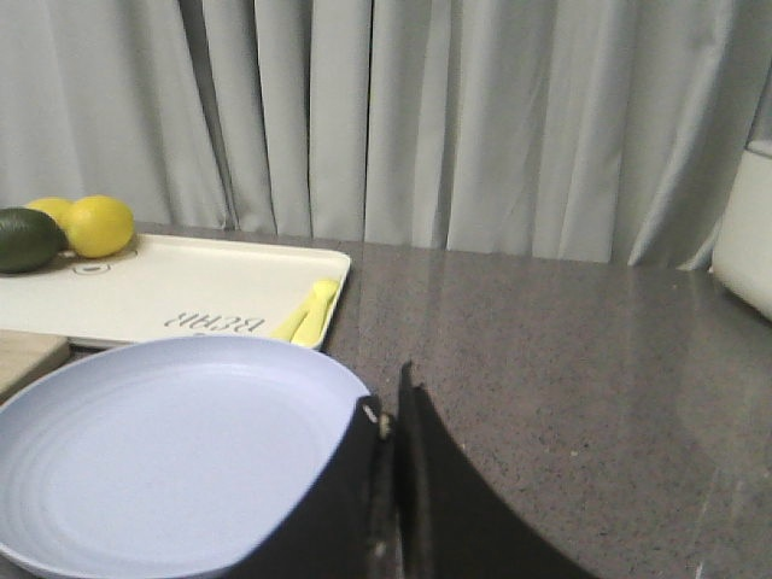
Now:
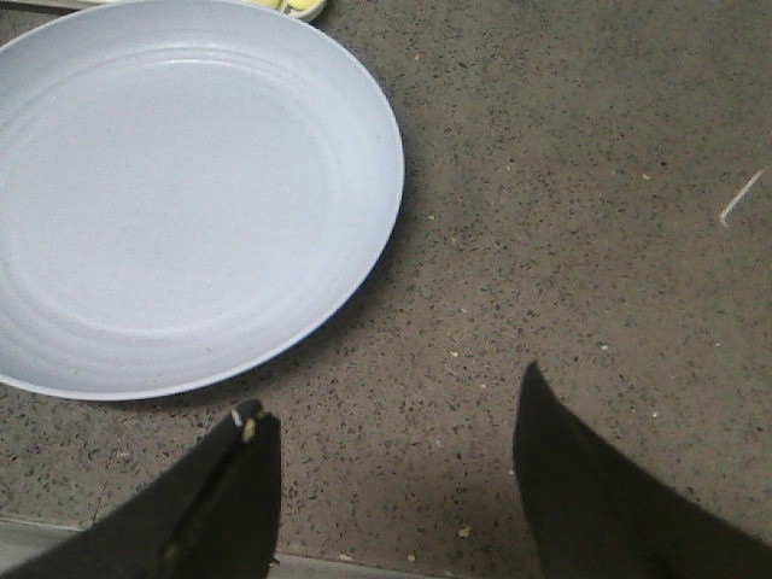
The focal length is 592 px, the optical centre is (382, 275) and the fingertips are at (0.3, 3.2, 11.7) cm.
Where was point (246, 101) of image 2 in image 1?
[257, 401]
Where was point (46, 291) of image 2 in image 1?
[73, 527]
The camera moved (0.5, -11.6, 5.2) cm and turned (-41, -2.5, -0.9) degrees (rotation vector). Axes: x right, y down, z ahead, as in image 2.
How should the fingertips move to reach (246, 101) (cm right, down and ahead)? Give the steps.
In image 1: (257, 401)
Lens distortion: small
Corrected for the turn = (257, 401) rotated by (41, 2.5, 0.9) degrees = (273, -54)
Shift in y = -54 - 101 = -155 px
Pixels from centre = -54 - 275 = -329 px
Depth = (focal length * move down - pixels from centre * move ahead) / shift = (592 * (-11.6) - (-329) * 5.2) / (-155) = (-6867.2 - (-1710.8)) / (-155) = -5156.4 / (-155) = 33.3 cm
Right of the camera = (x - centre x) * depth / focal length = (246 - 382) * 33.3 / 592 = -7.6 cm
Down from the camera = (y - centre y) * depth / focal length = (101 - 275) * 33.3 / 592 = -9.8 cm
Offset = (right, down, depth) - fingertips = (-7.6, -9.8, 33.3) - (0.3, 3.2, 11.7) = (-7.9, -13.0, 21.6) cm
Would closing now pinch that exact spot? no
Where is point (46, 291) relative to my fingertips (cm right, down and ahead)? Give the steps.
In image 1: (73, 527)
Lens distortion: small
Corrected for the turn = (73, 527) rotated by (41, 2.5, 0.9) degrees = (114, 78)
Shift in y = 78 - 291 = -213 px
Pixels from centre = 78 - 275 = -197 px
Depth = (focal length * move down - pixels from centre * move ahead) / shift = (592 * (-11.6) - (-197) * 5.2) / (-213) = (-6867.2 - (-1024.4)) / (-213) = -5842.8 / (-213) = 27.4 cm
Right of the camera: about -15.3 cm
Down from the camera: about 0.7 cm
Offset = (right, down, depth) - fingertips = (-15.3, 0.7, 27.4) - (0.3, 3.2, 11.7) = (-15.6, -2.5, 15.7) cm
Would closing now pinch that exact spot? no
